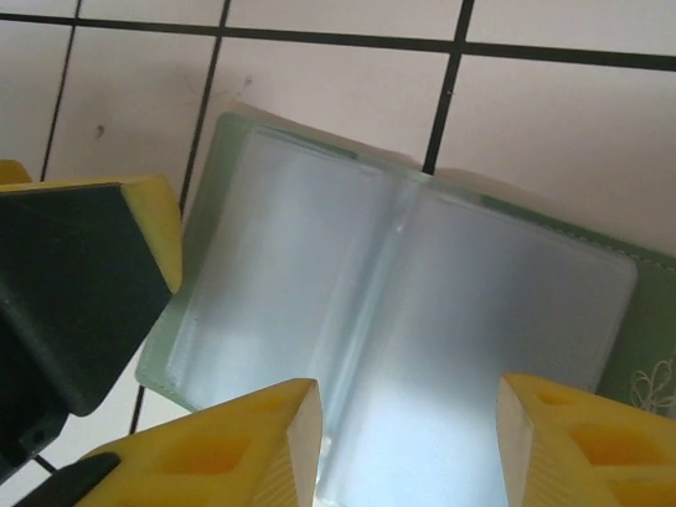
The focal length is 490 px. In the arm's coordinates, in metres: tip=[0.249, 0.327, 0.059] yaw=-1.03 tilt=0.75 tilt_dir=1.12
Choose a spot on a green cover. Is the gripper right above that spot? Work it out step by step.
Green cover: at (674, 290)
Going straight down, the gripper lands at: (479, 369)
Gap right in the picture ≈ 0.047 m
Gap up in the picture ≈ 0.021 m
Picture right, in the arm's axes = (cos(yaw), sin(yaw)) = (cos(-1.03), sin(-1.03)) = (0.515, -0.857)
Picture up, in the arm's axes = (-sin(yaw), cos(yaw)) = (0.857, 0.515)
Move = gap right × picture right + gap up × picture up = 0.047 × (0.515, -0.857) + 0.021 × (0.857, 0.515) = (0.042, -0.029) m
Target = tip + move = (0.249, 0.327) + (0.042, -0.029) = (0.291, 0.298) m
Length of the move = √(0.042² + (-0.029)²) = 0.051 m
Lined up (within 0.02 m)? 0.051 ≥ 0.02, so no
